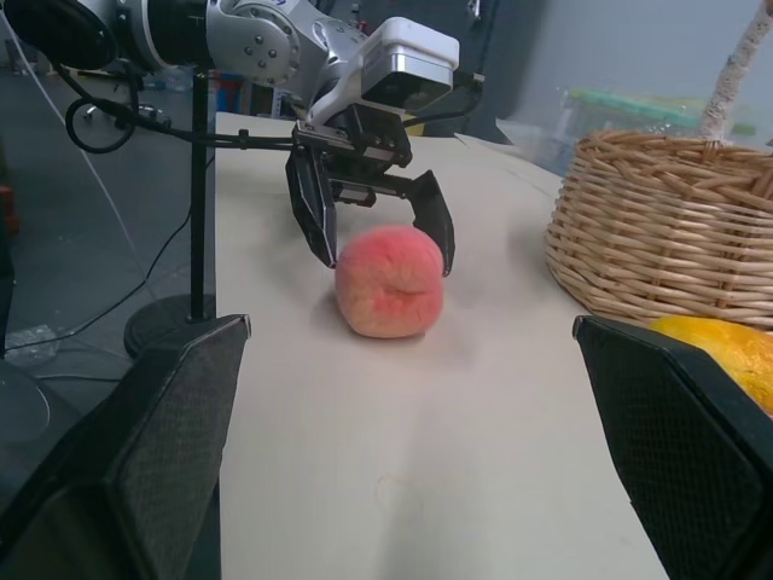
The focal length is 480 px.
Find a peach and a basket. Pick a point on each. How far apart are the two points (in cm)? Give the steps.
Peach: pixel (390, 266), depth ≈ 24.0 cm
Basket: pixel (661, 226), depth ≈ 27.4 cm
Difference in the image plane ≈ 15.9 cm
Depth difference = 27.4 − 24.0 = 3.4 cm
Straight-line distance = √(difference in the image plane² + depth difference²) = √(15.9² + 3.4²) = 16.3 cm
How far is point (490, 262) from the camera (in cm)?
37.7
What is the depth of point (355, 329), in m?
0.25
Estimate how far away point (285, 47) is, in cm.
31.2
